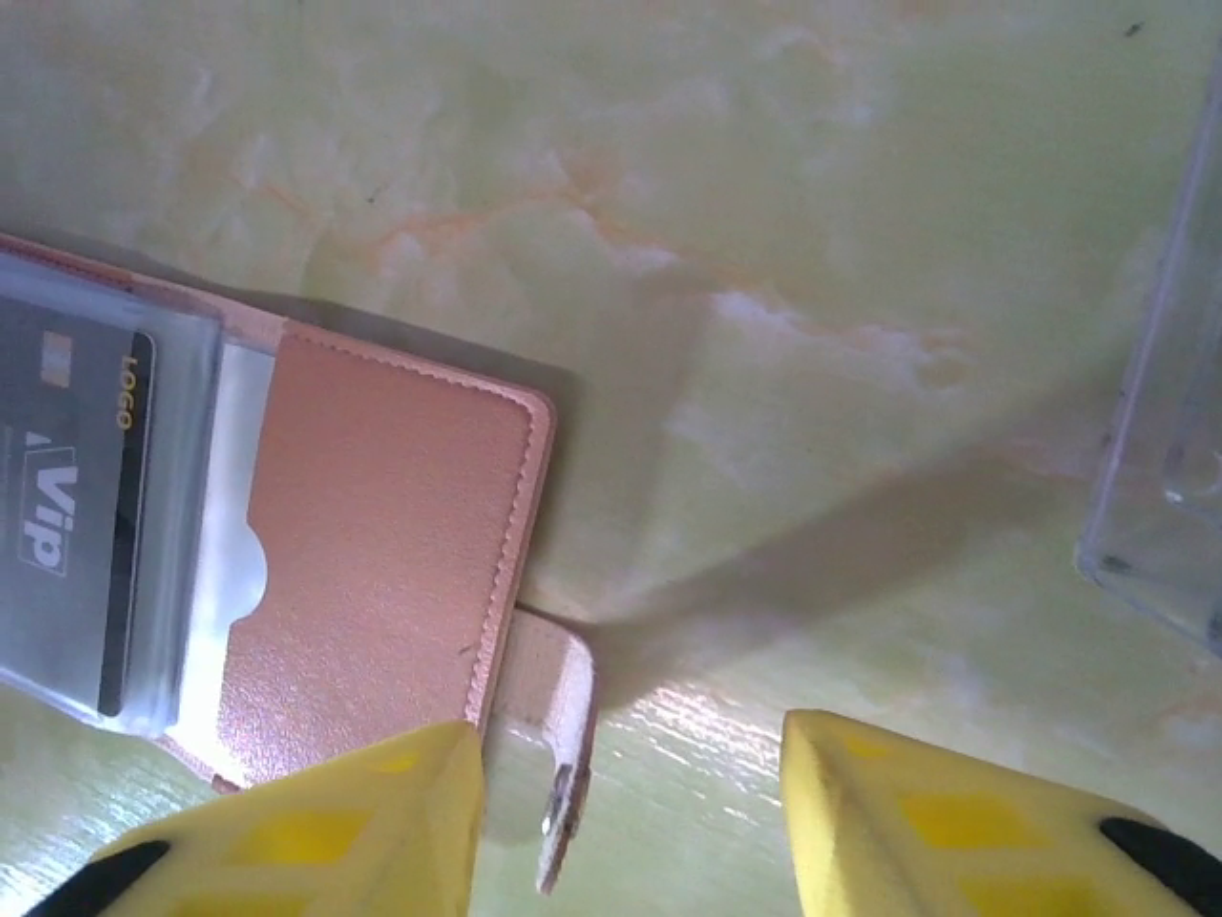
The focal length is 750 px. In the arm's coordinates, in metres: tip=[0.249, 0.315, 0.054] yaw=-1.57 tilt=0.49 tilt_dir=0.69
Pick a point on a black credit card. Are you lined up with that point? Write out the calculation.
Black credit card: pixel (73, 373)
Spot straight below the gripper: (703, 648)
Offset right in the picture ≈ -0.131 m
Offset up in the picture ≈ 0.054 m
Picture right, in the arm's axes = (cos(yaw), sin(yaw)) = (cos(-1.57), sin(-1.57)) = (0.001, -1.000)
Picture up, in the arm's axes = (-sin(yaw), cos(yaw)) = (1.000, 0.001)
Move = offset right × picture right + offset up × picture up = -0.131 × (0.001, -1.000) + 0.054 × (1.000, 0.001) = (0.054, 0.131) m
Target = tip + move = (0.249, 0.315) + (0.054, 0.131) = (0.303, 0.446) m
Distance to move = √(0.054² + 0.131²) = 0.142 m
Lined up (within 0.02 m)? 0.142 ≥ 0.02, so no
